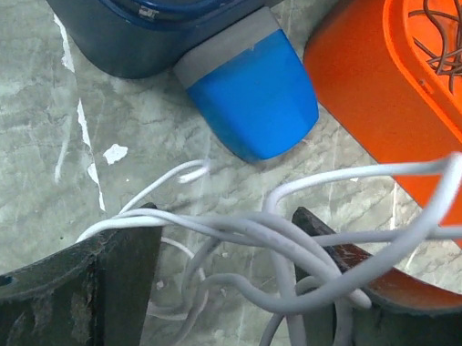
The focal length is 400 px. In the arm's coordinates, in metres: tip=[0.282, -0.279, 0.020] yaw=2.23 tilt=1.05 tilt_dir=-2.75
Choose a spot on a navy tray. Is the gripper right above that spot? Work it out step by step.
Navy tray: pixel (138, 15)
Spot straight below the gripper: (209, 213)
Gap right in the picture ≈ -0.041 m
Gap up in the picture ≈ 0.051 m
Picture right, in the arm's axes = (cos(yaw), sin(yaw)) = (cos(2.23), sin(2.23)) = (-0.612, 0.790)
Picture up, in the arm's axes = (-sin(yaw), cos(yaw)) = (-0.790, -0.612)
Move = gap right × picture right + gap up × picture up = -0.041 × (-0.612, 0.790) + 0.051 × (-0.790, -0.612) = (-0.015, -0.064) m
Target = tip + move = (0.282, -0.279) + (-0.015, -0.064) = (0.267, -0.343) m
Length of the move = √((-0.015)² + (-0.064)²) = 0.066 m
Lined up (within 0.02 m)? 0.066 ≥ 0.02, so no
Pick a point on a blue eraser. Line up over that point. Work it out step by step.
Blue eraser: pixel (241, 74)
Spot straight below the gripper: (209, 213)
Gap right in the picture ≈ 0.003 m
Gap up in the picture ≈ 0.052 m
Picture right, in the arm's axes = (cos(yaw), sin(yaw)) = (cos(2.23), sin(2.23)) = (-0.612, 0.790)
Picture up, in the arm's axes = (-sin(yaw), cos(yaw)) = (-0.790, -0.612)
Move = gap right × picture right + gap up × picture up = 0.003 × (-0.612, 0.790) + 0.052 × (-0.790, -0.612) = (-0.043, -0.029) m
Target = tip + move = (0.282, -0.279) + (-0.043, -0.029) = (0.239, -0.308) m
Length of the move = √((-0.043)² + (-0.029)²) = 0.052 m
Lined up already (within 0.02 m)? 0.052 ≥ 0.02, so no
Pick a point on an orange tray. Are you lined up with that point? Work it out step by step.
Orange tray: pixel (412, 122)
Spot straight below the gripper: (209, 213)
Gap right in the picture ≈ 0.071 m
Gap up in the picture ≈ 0.037 m
Picture right, in the arm's axes = (cos(yaw), sin(yaw)) = (cos(2.23), sin(2.23)) = (-0.612, 0.790)
Picture up, in the arm's axes = (-sin(yaw), cos(yaw)) = (-0.790, -0.612)
Move = gap right × picture right + gap up × picture up = 0.071 × (-0.612, 0.790) + 0.037 × (-0.790, -0.612) = (-0.073, 0.033) m
Target = tip + move = (0.282, -0.279) + (-0.073, 0.033) = (0.209, -0.246) m
Length of the move = √((-0.073)² + 0.033²) = 0.080 m
Lined up (within 0.02 m)? 0.080 ≥ 0.02, so no
